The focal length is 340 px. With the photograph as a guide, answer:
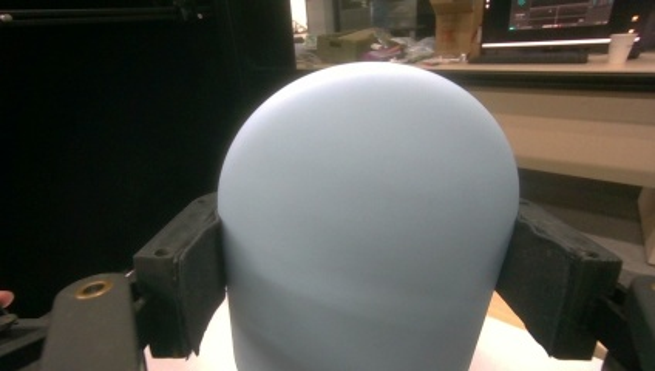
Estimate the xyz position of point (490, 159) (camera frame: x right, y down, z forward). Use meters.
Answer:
(0.037, -0.006, 0.076)

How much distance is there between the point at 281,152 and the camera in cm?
7.5

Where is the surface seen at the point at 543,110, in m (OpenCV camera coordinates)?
(0.915, -0.316, 1.412)

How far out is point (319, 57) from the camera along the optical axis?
1.932 metres

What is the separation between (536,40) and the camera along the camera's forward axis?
1548mm

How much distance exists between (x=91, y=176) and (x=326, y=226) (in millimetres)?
1255

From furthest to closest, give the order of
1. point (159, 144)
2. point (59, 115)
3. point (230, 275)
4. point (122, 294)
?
point (159, 144)
point (59, 115)
point (230, 275)
point (122, 294)

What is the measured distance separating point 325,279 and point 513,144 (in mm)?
1714

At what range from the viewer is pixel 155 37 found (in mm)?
1169

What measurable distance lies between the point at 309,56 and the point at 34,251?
1.602m

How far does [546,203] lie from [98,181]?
213.9cm

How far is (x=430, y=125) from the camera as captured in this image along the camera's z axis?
7.3cm

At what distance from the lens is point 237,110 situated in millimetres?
1465

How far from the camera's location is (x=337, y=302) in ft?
0.259

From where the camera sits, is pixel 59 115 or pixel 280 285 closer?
pixel 280 285

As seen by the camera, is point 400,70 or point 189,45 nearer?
point 400,70

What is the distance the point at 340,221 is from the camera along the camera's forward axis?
7.5 centimetres

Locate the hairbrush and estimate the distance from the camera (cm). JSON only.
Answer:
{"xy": [363, 224], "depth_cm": 7.4}
